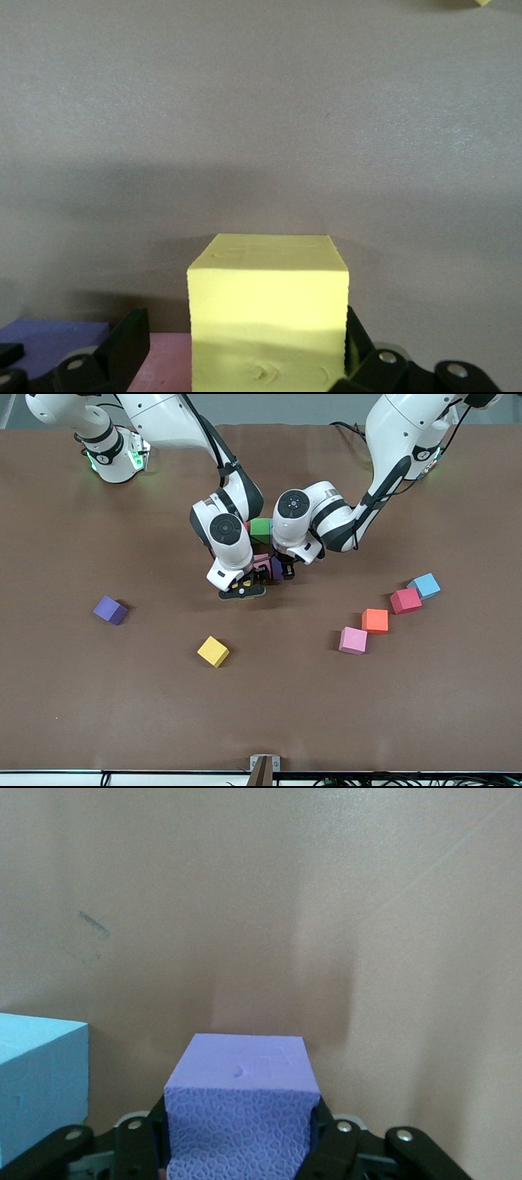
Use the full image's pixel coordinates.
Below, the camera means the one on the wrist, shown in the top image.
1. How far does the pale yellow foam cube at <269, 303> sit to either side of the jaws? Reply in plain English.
The TCP must translate sideways to align with the pale yellow foam cube at <269, 303>, by 13 mm right.
